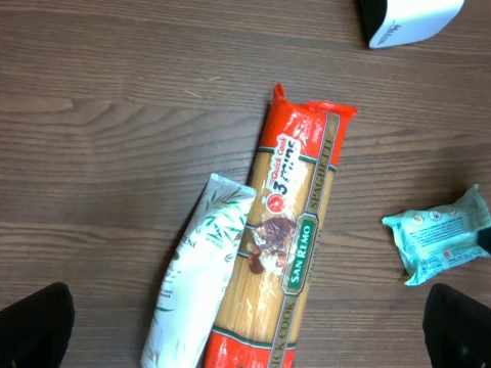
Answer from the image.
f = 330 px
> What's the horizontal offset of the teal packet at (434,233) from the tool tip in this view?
20.3 centimetres right.
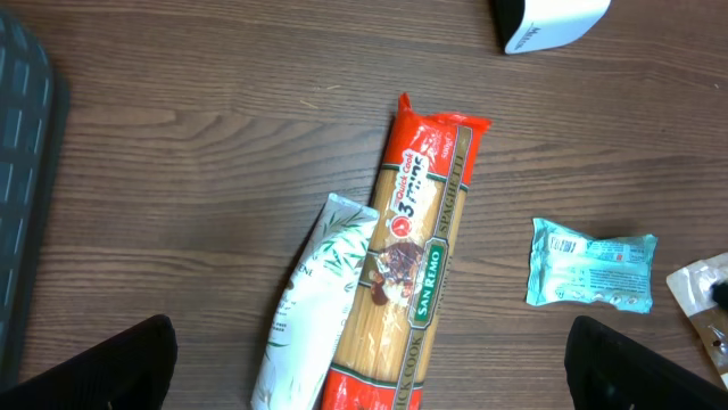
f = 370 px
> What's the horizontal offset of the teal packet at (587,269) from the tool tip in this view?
21.2 centimetres right.
